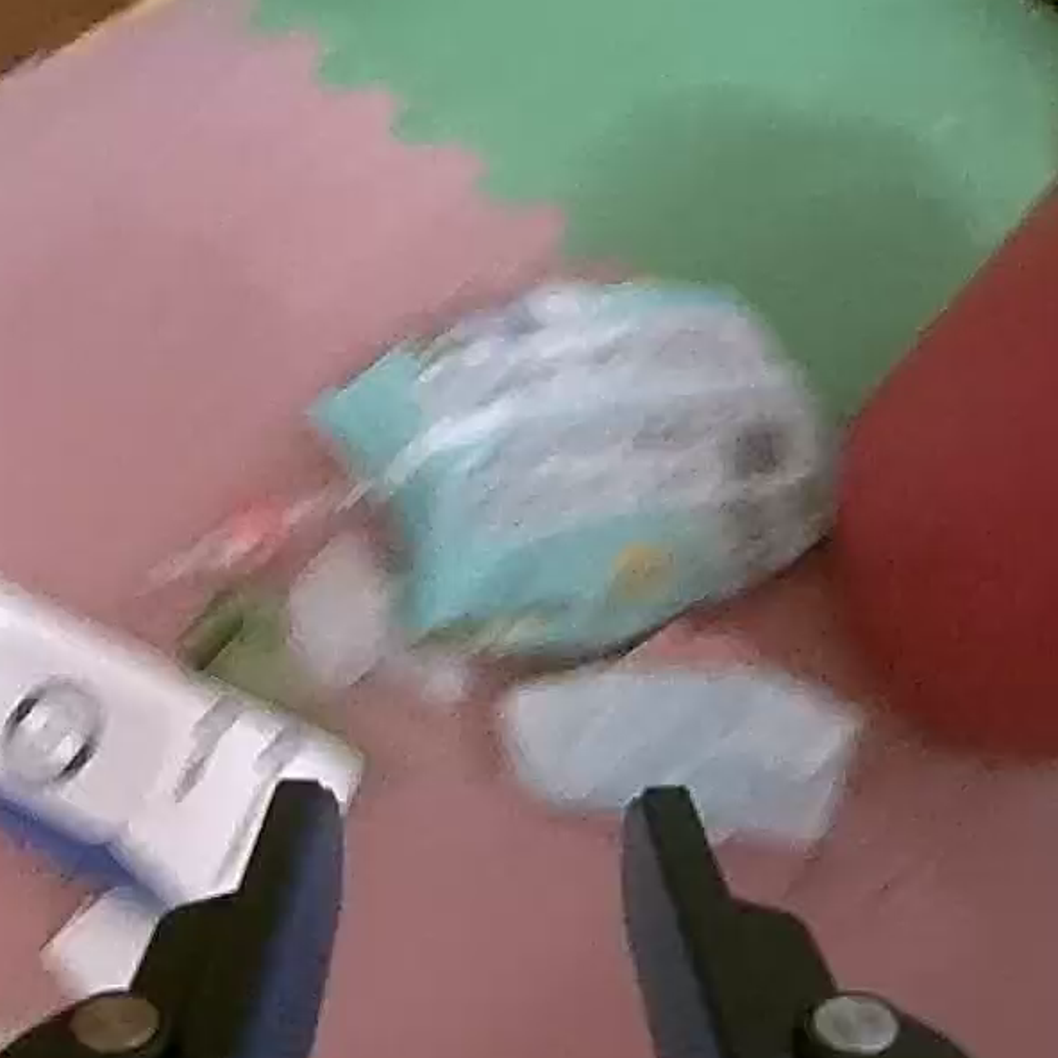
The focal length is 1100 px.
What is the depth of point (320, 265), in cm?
48.0
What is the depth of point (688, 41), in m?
0.60
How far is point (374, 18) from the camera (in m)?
0.56
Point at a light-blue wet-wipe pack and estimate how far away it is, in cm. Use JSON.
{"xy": [592, 461], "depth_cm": 40.7}
